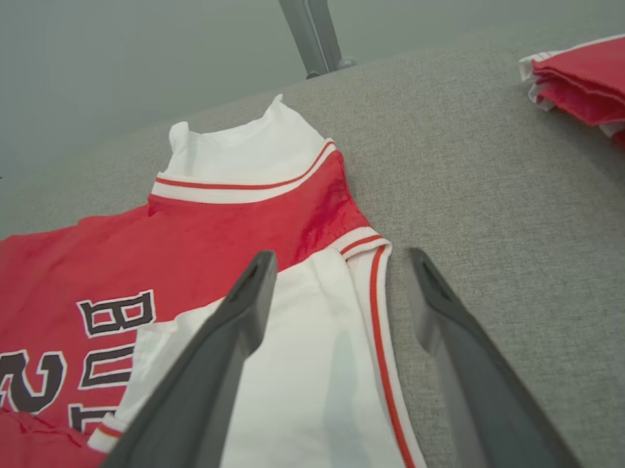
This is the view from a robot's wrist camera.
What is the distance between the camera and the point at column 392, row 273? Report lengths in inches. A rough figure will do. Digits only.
7
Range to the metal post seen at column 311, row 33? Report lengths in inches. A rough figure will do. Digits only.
22
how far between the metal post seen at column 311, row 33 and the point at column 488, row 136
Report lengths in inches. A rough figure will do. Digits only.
19
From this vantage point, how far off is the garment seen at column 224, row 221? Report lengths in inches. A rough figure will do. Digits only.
9
